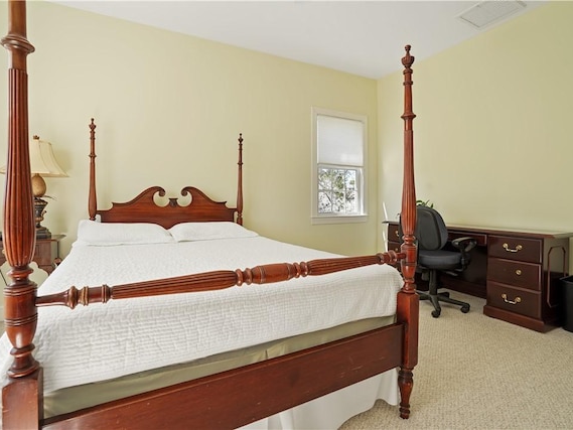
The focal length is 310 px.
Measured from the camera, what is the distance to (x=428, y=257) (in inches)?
110

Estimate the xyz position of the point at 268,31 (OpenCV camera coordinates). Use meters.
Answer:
(-0.18, -1.83, 3.12)

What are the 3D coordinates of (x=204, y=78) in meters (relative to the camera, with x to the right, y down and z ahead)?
(-0.85, -1.43, 3.25)

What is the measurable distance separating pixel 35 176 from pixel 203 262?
5.76ft

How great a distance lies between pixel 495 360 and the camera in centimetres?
201

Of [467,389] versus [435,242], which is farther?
[435,242]

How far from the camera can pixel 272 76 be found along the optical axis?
11.9 feet

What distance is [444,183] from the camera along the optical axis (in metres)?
3.64

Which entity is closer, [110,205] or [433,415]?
[433,415]

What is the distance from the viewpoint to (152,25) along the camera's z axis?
9.81ft

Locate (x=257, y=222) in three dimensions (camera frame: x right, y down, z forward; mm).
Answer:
(-336, 80, 3556)

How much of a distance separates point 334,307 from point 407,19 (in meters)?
2.94

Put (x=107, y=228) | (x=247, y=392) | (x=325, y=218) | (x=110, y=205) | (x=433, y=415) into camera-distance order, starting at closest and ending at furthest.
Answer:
(x=247, y=392) → (x=433, y=415) → (x=107, y=228) → (x=110, y=205) → (x=325, y=218)

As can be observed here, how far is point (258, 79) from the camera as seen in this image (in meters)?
3.53

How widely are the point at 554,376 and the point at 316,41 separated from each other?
335cm

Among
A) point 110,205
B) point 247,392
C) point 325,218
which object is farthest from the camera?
point 325,218

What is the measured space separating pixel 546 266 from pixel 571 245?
511 mm

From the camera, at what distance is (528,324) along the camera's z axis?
2.48 meters

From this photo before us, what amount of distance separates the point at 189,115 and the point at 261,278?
2668mm

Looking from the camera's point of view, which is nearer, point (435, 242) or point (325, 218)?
point (435, 242)

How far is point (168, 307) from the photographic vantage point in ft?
3.07

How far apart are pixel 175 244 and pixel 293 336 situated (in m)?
1.52

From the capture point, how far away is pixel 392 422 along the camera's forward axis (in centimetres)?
143
